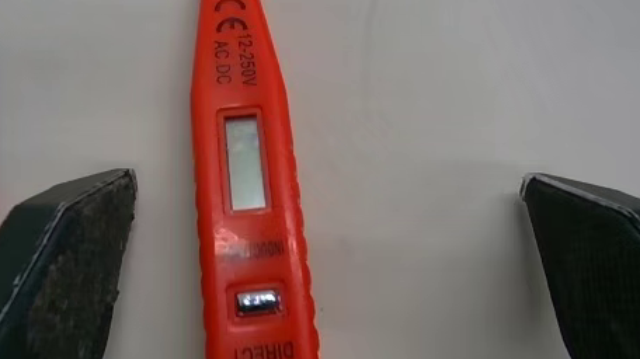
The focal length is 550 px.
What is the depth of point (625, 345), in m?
0.07
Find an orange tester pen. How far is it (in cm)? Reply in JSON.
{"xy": [253, 237], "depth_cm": 8.8}
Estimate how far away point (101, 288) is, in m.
0.08
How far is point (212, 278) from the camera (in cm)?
8.7
